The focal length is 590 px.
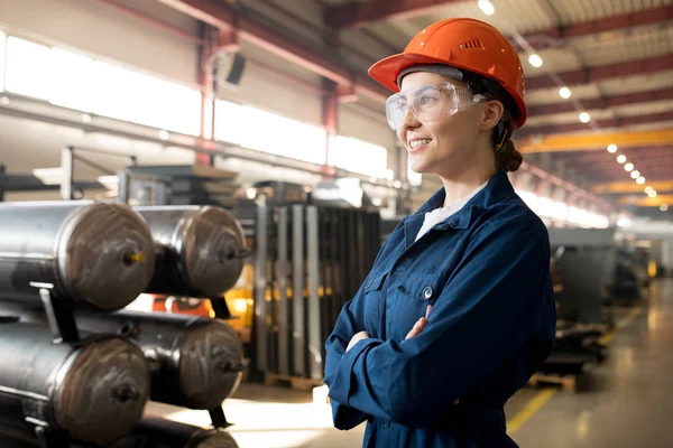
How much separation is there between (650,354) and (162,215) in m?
7.82

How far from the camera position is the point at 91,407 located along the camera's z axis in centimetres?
297

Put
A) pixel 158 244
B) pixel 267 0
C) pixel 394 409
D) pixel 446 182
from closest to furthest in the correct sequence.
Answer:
pixel 394 409
pixel 446 182
pixel 158 244
pixel 267 0

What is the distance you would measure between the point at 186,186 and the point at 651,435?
4795 mm

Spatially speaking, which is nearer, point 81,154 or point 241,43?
point 81,154

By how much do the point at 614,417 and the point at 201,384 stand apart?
401 centimetres

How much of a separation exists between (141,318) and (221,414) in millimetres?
816

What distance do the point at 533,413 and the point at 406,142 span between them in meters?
4.75

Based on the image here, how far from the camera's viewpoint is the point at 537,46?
470 inches

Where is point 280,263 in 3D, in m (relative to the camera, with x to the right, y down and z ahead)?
(-0.62, 0.44, 6.55)

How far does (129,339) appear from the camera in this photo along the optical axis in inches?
129

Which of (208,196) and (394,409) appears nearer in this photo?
(394,409)

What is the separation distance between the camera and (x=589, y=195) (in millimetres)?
32438

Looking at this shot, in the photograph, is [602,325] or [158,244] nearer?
[158,244]

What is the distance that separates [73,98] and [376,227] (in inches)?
164

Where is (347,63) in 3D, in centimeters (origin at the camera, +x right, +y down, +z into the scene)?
(21, -316, 1158)

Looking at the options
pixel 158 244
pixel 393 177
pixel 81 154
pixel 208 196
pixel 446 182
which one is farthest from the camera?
pixel 393 177

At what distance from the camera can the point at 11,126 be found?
6.83 metres

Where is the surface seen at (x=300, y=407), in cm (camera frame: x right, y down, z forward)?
(-35, 175, 565)

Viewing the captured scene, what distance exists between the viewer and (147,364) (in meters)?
3.32

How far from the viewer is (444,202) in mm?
1732

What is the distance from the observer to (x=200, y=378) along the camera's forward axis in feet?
11.6

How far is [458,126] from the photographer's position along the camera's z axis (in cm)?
151
